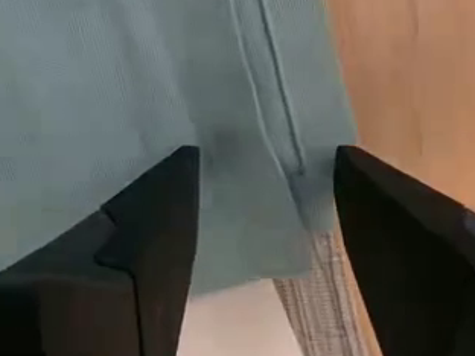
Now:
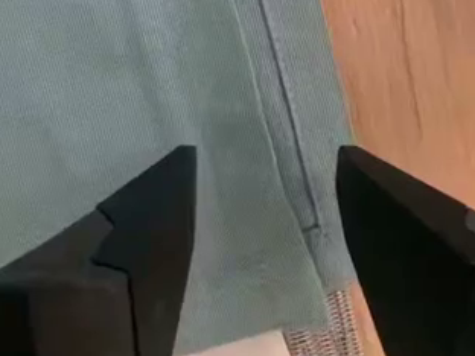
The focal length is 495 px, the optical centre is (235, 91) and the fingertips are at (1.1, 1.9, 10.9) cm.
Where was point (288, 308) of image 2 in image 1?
[274, 257]
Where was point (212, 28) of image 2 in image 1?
out of view
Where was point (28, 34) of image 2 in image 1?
out of view
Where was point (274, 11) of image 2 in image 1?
out of view
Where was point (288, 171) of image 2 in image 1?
[273, 119]
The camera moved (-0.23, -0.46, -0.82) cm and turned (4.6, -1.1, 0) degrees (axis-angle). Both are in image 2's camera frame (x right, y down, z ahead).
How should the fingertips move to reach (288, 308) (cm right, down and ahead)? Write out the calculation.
Same point in image 1: (274, 257)
Lens distortion: small
With the camera's turn undone = (274, 257) rotated by (-4.6, 1.1, 0) degrees = (285, 303)
Parallax in y = 303 - 308 = -5 px, too small to triangulate
Depth by eye ≈ 13.0 cm
Right of the camera = (x - centre x) × depth / focal length = (288 - 235) × 13.0 / 495 = 1.4 cm
Down from the camera = (y - centre y) × depth / focal length = (308 - 91) × 13.0 / 495 = 5.7 cm
Offset = (right, down, depth) - fingertips = (1.4, 5.7, 13.0) - (1.1, 1.9, 10.9) = (0.3, 3.8, 2.1) cm
Between the fingers? no
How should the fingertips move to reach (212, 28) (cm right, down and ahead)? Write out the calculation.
Same point in image 1: out of view, so can't triangulate
Depth by eye ≈ 12.4 cm
Right of the camera = (x - centre x) × depth / focal length = (212 - 235) × 12.4 / 495 = -0.6 cm
Down from the camera = (y - centre y) × depth / focal length = (28 - 91) × 12.4 / 495 = -1.6 cm
Offset = (right, down, depth) - fingertips = (-0.6, -1.6, 12.4) - (1.1, 1.9, 10.9) = (-1.7, -3.5, 1.5) cm
Between the fingers? no
